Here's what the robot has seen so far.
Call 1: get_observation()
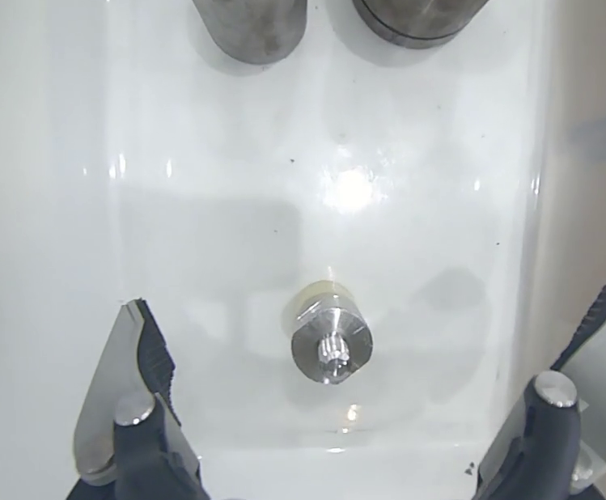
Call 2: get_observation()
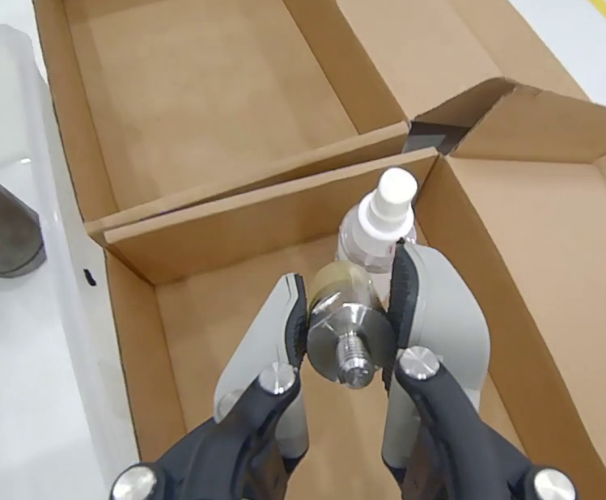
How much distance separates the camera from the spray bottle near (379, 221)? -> Around 17.0 cm
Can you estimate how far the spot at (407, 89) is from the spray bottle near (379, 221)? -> Around 16.2 cm
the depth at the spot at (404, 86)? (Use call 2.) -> Around 28.5 cm
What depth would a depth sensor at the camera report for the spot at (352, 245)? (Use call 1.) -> Around 16.1 cm
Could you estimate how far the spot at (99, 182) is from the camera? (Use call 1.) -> Around 15.7 cm
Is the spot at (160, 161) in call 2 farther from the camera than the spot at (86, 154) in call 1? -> Yes
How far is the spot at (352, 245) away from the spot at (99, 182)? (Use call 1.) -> Around 9.8 cm
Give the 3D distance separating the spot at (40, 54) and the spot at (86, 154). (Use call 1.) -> Around 3.7 cm
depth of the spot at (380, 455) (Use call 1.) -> Around 17.2 cm
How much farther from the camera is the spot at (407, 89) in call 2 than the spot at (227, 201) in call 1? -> 12.5 cm
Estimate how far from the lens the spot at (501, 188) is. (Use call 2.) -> Around 25.5 cm
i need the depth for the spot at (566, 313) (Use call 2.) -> Around 21.7 cm
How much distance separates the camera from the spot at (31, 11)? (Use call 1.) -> Around 14.8 cm
